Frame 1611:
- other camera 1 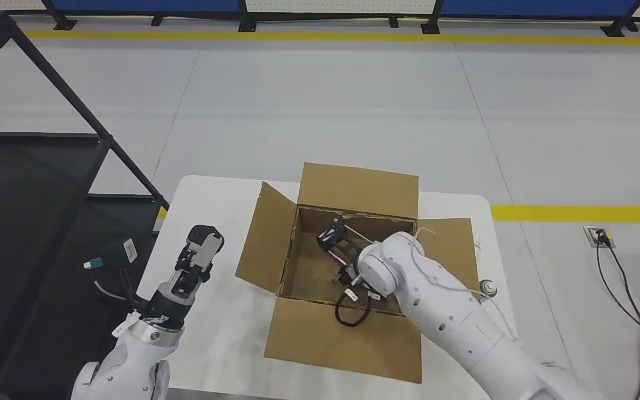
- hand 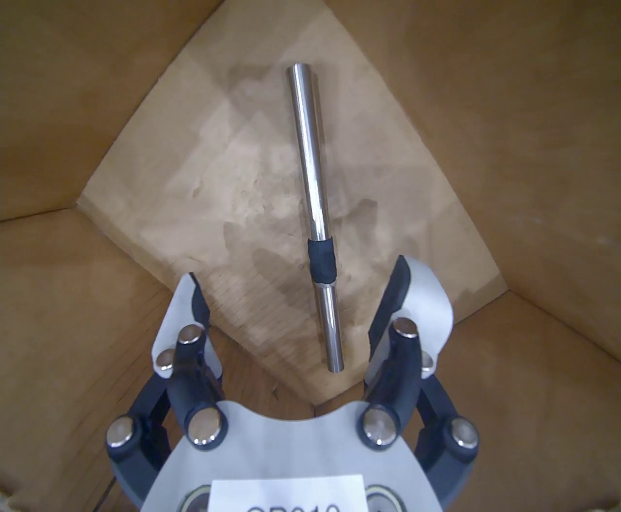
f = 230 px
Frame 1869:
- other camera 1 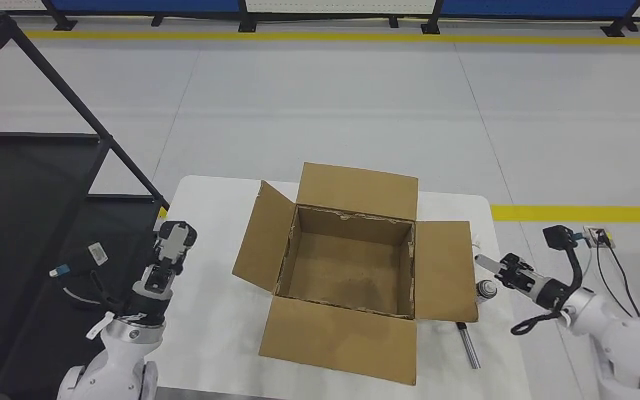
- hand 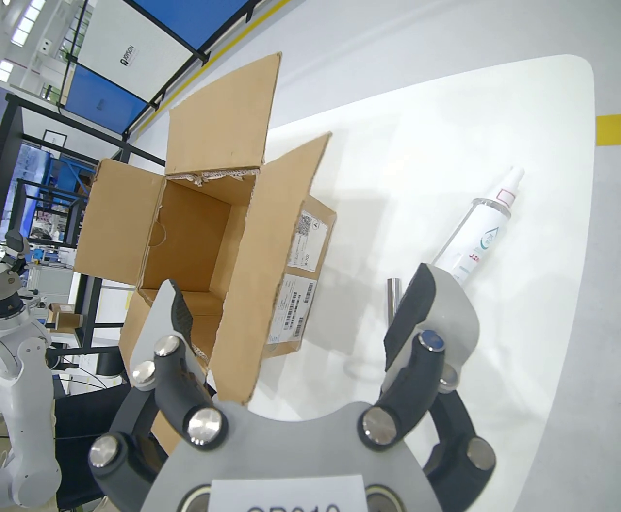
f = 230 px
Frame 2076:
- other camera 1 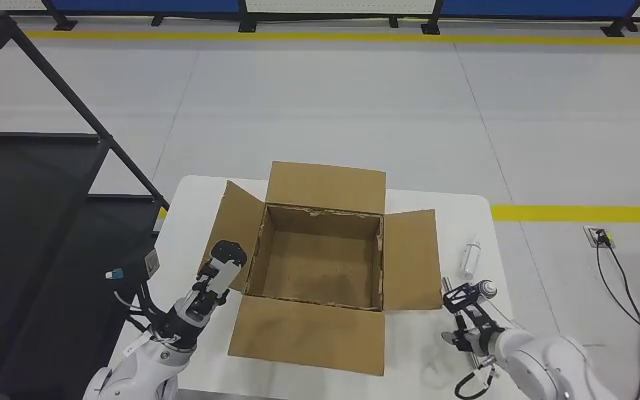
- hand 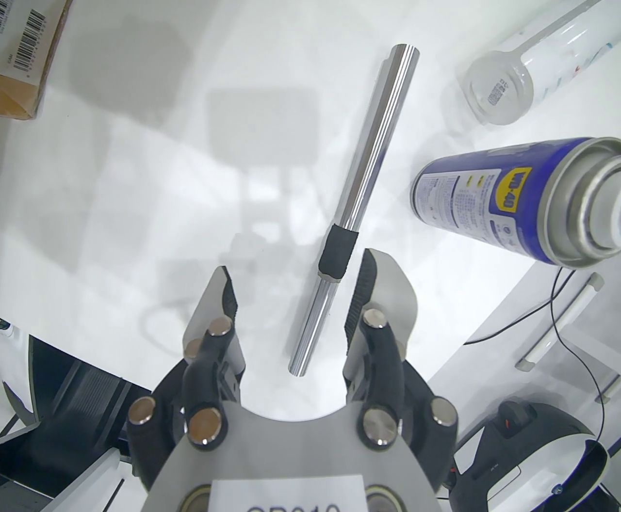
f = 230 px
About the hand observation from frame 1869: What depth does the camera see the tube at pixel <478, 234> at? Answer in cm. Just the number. 21.8
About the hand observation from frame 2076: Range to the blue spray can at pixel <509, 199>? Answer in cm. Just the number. 8.1
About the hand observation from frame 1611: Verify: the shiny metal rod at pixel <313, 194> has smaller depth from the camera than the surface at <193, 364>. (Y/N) N.
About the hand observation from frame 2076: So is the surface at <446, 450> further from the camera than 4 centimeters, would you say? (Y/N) Y.
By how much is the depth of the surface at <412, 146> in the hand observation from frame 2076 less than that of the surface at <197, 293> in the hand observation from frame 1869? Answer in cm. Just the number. 37.2
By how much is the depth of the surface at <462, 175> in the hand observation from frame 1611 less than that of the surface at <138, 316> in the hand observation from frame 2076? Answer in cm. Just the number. 4.9
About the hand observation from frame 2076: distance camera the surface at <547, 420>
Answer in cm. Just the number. 88.6
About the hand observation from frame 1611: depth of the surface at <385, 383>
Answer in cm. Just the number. 6.8
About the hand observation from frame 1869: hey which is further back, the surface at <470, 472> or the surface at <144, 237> surface at <144, 237>
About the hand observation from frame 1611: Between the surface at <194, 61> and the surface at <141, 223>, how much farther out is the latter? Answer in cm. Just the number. 4.1
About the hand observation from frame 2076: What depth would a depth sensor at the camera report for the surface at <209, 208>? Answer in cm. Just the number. 16.1
